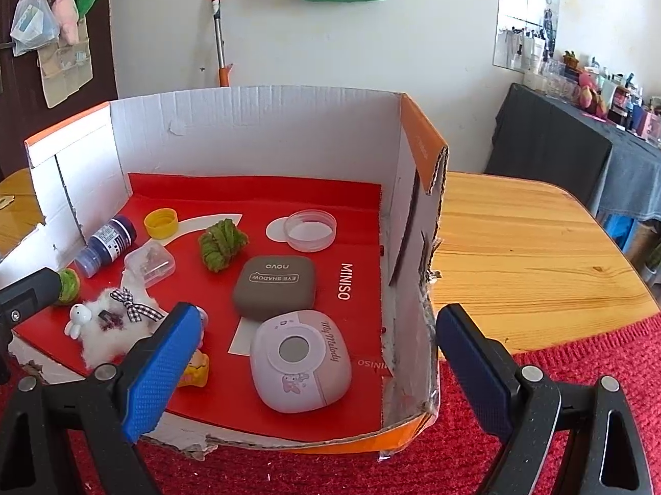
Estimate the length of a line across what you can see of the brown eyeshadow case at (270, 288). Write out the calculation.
Actual size ≈ 4.5 cm
Opposite edges: (234, 288), (315, 288)
Apparent size = 315 - 234 = 81 px
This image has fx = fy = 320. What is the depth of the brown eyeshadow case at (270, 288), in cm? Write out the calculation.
Distance = focal length × actual size / apparent size = 320 × 4.5 / 81 = 17.8 cm
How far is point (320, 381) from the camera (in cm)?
12.2
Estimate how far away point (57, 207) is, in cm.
18.1
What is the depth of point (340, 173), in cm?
23.0
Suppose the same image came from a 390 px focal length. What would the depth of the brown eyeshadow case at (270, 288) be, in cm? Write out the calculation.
Distance = focal length × actual size / apparent size = 390 × 4.5 / 81 = 21.7 cm
